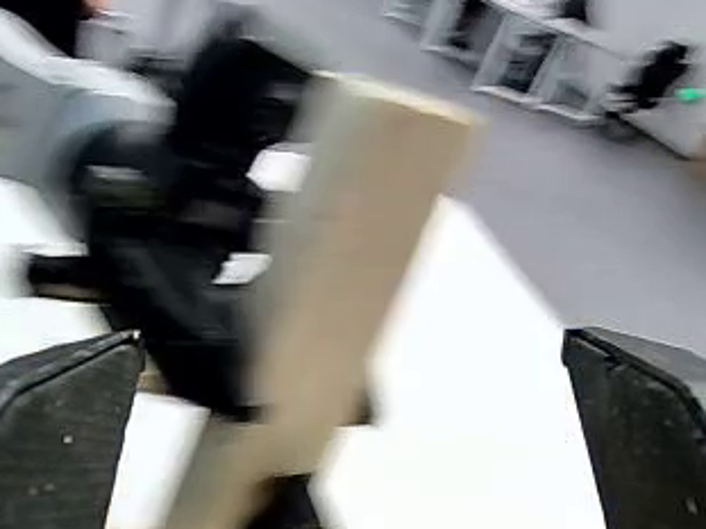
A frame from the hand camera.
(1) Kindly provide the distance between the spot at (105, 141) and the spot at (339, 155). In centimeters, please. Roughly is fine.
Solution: 13 cm.
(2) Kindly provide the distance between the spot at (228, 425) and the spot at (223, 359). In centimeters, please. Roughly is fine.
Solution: 2 cm.
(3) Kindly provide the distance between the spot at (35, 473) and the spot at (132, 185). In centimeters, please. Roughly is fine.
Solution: 15 cm.
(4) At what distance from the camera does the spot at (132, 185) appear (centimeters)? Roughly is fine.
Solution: 21 cm.
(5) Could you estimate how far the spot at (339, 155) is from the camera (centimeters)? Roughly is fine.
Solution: 14 cm.
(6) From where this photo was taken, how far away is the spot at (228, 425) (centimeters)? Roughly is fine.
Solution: 16 cm.
